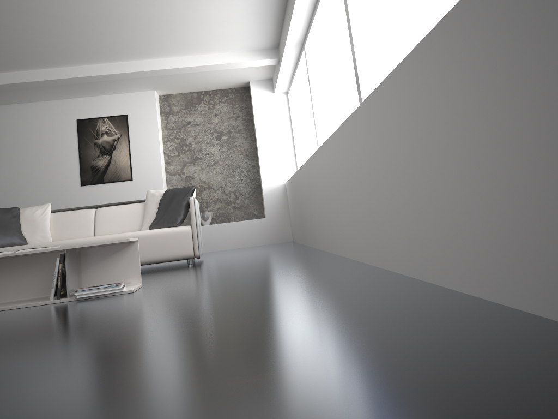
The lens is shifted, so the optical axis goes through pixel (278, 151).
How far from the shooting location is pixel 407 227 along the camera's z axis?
204 cm

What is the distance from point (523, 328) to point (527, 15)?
2.33 ft

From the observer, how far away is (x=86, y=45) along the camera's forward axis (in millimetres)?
5343

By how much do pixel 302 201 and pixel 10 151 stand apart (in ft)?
14.8

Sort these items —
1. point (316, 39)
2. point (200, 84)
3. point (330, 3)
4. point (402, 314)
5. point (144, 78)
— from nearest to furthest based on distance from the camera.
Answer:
point (402, 314)
point (330, 3)
point (316, 39)
point (144, 78)
point (200, 84)

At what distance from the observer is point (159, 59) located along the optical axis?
602 cm

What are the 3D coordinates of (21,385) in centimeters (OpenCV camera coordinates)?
(-60, 55, 113)

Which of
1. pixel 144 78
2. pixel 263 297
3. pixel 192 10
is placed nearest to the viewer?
pixel 263 297

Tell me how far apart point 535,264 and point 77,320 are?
1758 mm

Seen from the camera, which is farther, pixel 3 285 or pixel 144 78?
pixel 144 78

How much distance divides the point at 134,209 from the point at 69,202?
2.22 metres

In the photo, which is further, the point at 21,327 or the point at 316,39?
the point at 316,39

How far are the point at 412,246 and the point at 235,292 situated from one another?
2.82 feet

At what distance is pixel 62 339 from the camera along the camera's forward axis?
5.35 feet

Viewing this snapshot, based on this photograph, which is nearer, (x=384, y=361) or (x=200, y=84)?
(x=384, y=361)

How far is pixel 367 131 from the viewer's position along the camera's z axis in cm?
250

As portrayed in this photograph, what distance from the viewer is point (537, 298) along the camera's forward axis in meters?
1.17

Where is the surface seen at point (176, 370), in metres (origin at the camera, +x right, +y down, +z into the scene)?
(-0.23, 0.50, 1.09)

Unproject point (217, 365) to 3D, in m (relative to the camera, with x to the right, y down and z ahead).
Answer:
(-0.14, 0.48, 1.09)

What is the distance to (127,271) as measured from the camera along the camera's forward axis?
310cm

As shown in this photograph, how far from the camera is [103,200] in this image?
7.00 meters

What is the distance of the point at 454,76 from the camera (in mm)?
1477

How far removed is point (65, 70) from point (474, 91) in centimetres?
562
